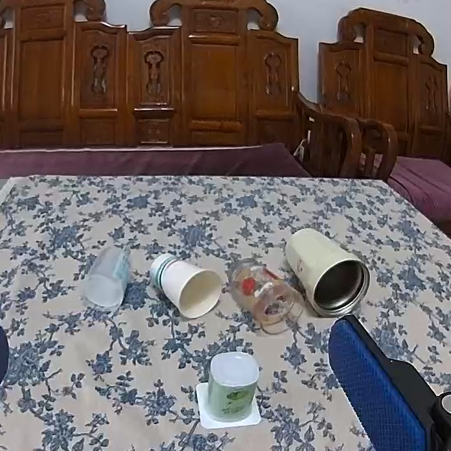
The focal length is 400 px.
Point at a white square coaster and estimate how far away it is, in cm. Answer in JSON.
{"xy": [208, 420], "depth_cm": 36.8}
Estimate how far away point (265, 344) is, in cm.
47.1
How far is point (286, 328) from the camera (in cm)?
49.5
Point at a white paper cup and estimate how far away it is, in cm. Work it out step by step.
Location: (194, 288)
Endpoints: (150, 275), (217, 301)
Size in pixels = sqrt((217 - 150)^2 + (301 - 275)^2) = 72 px
True size: about 9.9 cm
Distance = focal length * true size / size in pixels = 400 * 9.9 / 72 = 55.0 cm
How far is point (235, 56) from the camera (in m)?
1.52
